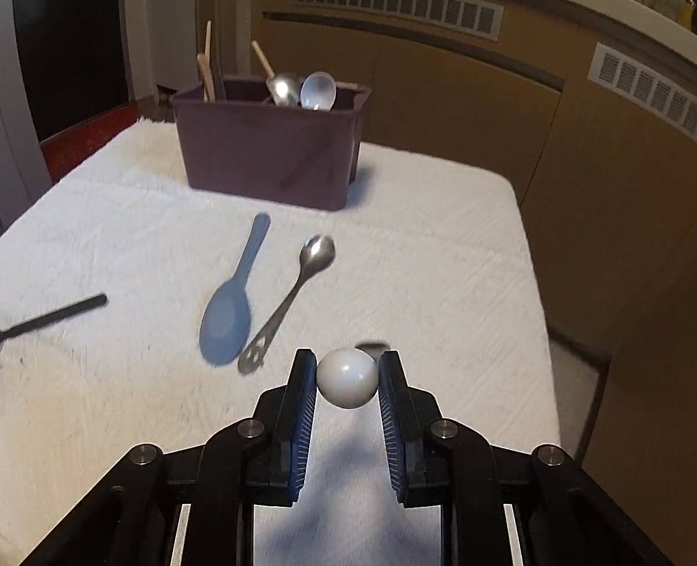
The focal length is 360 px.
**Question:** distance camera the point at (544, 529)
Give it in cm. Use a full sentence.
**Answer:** The camera sees the point at (544, 529) at a depth of 4.5 centimetres.

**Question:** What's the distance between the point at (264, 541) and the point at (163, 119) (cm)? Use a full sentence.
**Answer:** From the point at (264, 541) to the point at (163, 119) it is 212.4 centimetres.

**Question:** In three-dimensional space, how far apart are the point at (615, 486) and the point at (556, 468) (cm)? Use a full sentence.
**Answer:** The vector from the point at (615, 486) to the point at (556, 468) has a length of 69.0 centimetres.

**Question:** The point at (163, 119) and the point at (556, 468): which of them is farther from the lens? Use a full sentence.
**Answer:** From the camera's viewpoint, the farther of the point at (163, 119) and the point at (556, 468) is the point at (163, 119).

